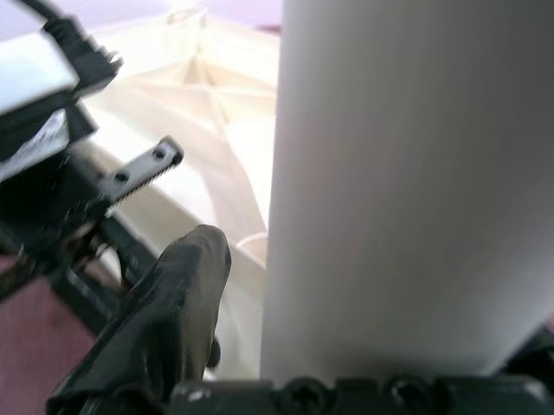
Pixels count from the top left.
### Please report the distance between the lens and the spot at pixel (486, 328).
Its depth is about 67 mm.

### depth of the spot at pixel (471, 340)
It's roughly 68 mm from the lens.

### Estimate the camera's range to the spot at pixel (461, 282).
About 60 mm.

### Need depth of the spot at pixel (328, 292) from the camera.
Approximately 70 mm.

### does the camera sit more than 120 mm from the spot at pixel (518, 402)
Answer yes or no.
No

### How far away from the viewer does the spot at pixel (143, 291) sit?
It's 71 mm away.

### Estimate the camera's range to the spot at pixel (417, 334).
Estimated at 69 mm.

